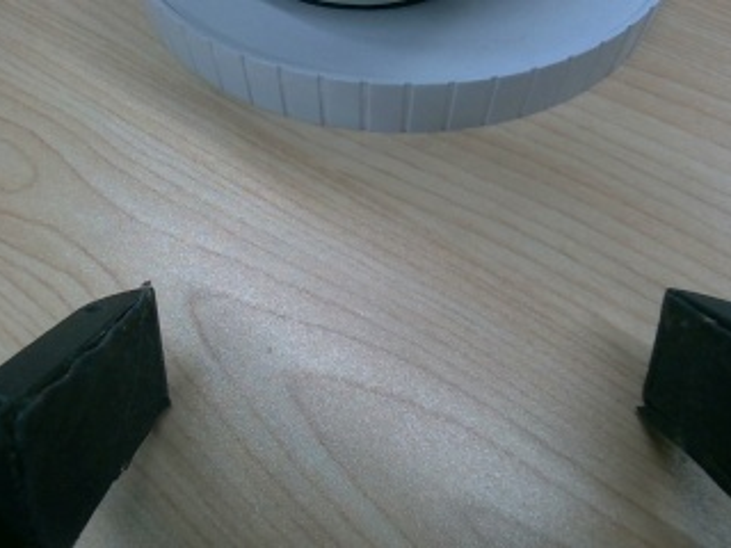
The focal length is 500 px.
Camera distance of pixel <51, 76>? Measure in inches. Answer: Approximately 5 in.
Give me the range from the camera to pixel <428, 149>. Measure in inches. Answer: Approximately 5 in.
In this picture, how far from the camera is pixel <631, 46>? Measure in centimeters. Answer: Approximately 13 cm.
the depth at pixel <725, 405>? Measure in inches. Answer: Approximately 3 in.
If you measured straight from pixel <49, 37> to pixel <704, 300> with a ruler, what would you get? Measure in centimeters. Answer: Approximately 17 cm.
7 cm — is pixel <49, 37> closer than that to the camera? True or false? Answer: False.
